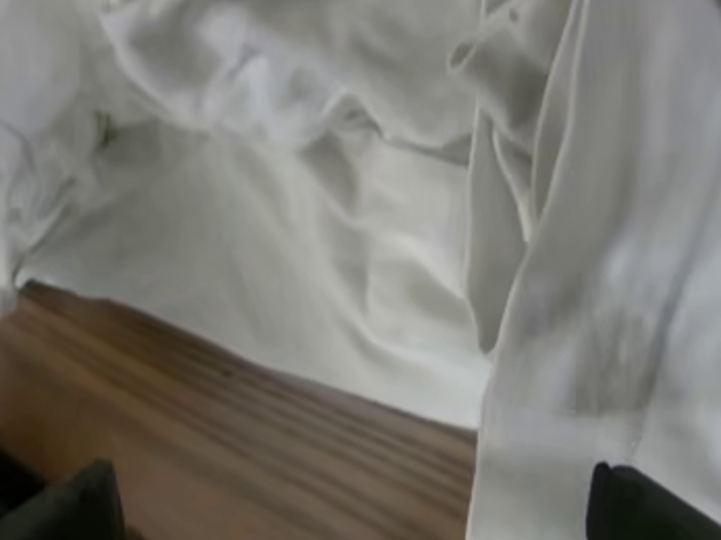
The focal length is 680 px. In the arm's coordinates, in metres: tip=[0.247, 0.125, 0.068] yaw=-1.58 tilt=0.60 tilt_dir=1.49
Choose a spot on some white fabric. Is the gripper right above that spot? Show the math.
White fabric: pixel (368, 69)
Spot straight below the gripper: (562, 294)
Gap right in the image ≈ -0.036 m
Gap up in the image ≈ 0.050 m
Image right, in the arm's axes = (cos(yaw), sin(yaw)) = (cos(-1.58), sin(-1.58)) = (-0.009, -1.000)
Image up, in the arm's axes = (-sin(yaw), cos(yaw)) = (1.000, -0.009)
Move = gap right × image right + gap up × image up = -0.036 × (-0.009, -1.000) + 0.050 × (1.000, -0.009) = (0.050, 0.036) m
Goal = tip + move = (0.247, 0.125) + (0.050, 0.036) = (0.297, 0.161) m
Distance to move = √(0.050² + 0.036²) = 0.062 m
Lined up (within 0.02 m)? 0.062 ≥ 0.02, so no
